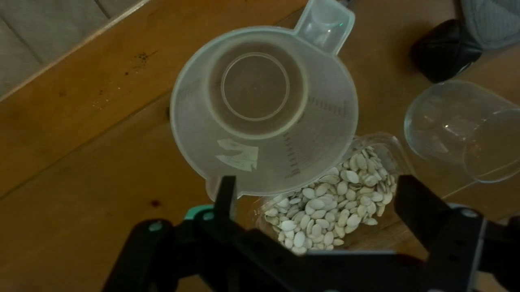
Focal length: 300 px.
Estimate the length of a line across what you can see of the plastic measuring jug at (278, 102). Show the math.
Physical size: about 13.3 cm
Opposite edges: (176, 143), (350, 75)
Size in the image = sqrt((350 - 176)^2 + (143 - 75)^2) = 187 px
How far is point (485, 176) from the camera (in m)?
0.28
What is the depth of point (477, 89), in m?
0.30
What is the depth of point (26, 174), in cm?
34.5
